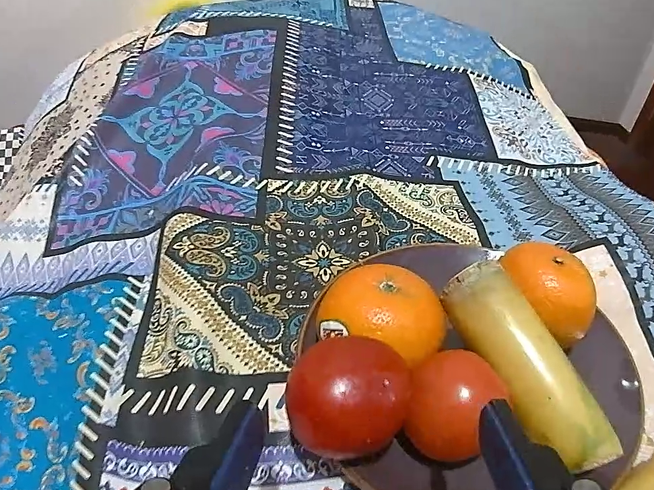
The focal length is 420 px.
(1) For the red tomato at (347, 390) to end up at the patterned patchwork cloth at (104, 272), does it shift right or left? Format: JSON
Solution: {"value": "left"}
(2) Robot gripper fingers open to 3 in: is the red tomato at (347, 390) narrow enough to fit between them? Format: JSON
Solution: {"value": true}
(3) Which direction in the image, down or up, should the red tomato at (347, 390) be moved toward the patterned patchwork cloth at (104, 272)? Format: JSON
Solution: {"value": "up"}
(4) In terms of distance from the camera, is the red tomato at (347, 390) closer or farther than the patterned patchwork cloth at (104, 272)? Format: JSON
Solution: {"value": "closer"}
